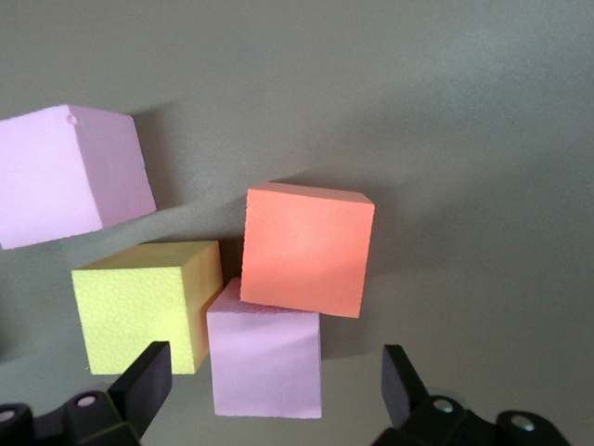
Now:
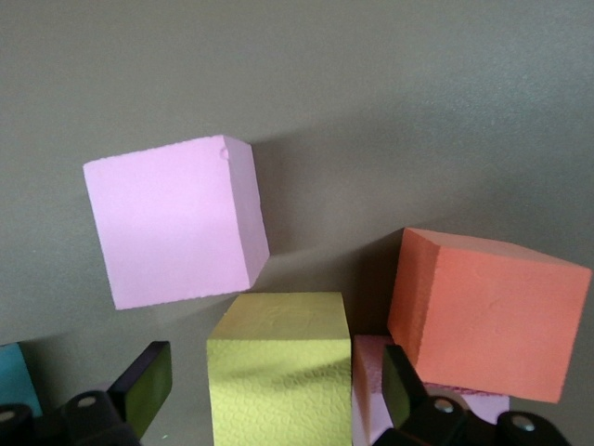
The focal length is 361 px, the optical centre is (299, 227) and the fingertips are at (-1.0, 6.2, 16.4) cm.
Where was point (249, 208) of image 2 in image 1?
[117, 167]
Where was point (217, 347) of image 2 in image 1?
[83, 276]
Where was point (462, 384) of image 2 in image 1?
[278, 303]
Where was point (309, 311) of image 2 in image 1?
[174, 252]
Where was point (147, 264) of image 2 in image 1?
[22, 211]
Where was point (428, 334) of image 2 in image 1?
[246, 262]
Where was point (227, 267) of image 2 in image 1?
[83, 211]
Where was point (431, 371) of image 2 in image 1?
[251, 293]
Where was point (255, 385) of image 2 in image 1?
[113, 306]
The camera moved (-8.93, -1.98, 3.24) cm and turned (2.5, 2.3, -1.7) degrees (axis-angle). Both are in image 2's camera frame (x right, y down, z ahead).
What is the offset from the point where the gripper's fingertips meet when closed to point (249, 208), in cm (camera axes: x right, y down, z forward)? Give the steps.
Same point in image 1: (117, 167)
Lens distortion: small
With the camera's turn undone = (117, 167) rotated by (-2.5, -2.3, 1.7) degrees = (101, 176)
Parallax in x = 101 - 249 = -148 px
Pixels from centre = 101 - 299 = -198 px
Depth = (focal length × move right - pixels from centre × move ahead) / parallax = (361 × (-8.93) - (-198) × 3.24) / (-148) = (-3223.73 - (-641.52)) / (-148) = -2582.21 / (-148) = 17.4 cm
Right of the camera = (x - centre x) × depth / focal length = (249 - 299) × 17.4 / 361 = -2.4 cm
Down from the camera = (y - centre y) × depth / focal length = (208 - 227) × 17.4 / 361 = -0.9 cm
Offset = (right, down, depth) - fingertips = (-2.4, -0.9, 17.4) - (-1.0, 6.2, 16.4) = (-1.4, -7.1, 1.0) cm
Would closing now pinch that exact spot? no
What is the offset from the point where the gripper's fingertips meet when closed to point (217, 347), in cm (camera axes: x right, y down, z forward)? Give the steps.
Same point in image 1: (83, 276)
Lens distortion: small
With the camera's turn undone = (83, 276) rotated by (-2.5, -2.3, 1.7) degrees = (60, 287)
Parallax in x = 60 - 217 = -157 px
Pixels from centre = 60 - 299 = -239 px
Depth = (focal length × move right - pixels from centre × move ahead) / parallax = (361 × (-8.93) - (-239) × 3.24) / (-157) = (-3223.73 - (-774.36)) / (-157) = -2449.37 / (-157) = 15.6 cm
Right of the camera = (x - centre x) × depth / focal length = (217 - 299) × 15.6 / 361 = -3.5 cm
Down from the camera = (y - centre y) × depth / focal length = (347 - 227) × 15.6 / 361 = 5.2 cm
Offset = (right, down, depth) - fingertips = (-3.5, 5.2, 15.6) - (-1.0, 6.2, 16.4) = (-2.5, -1.0, -0.8) cm
Would closing now pinch that exact spot? maybe
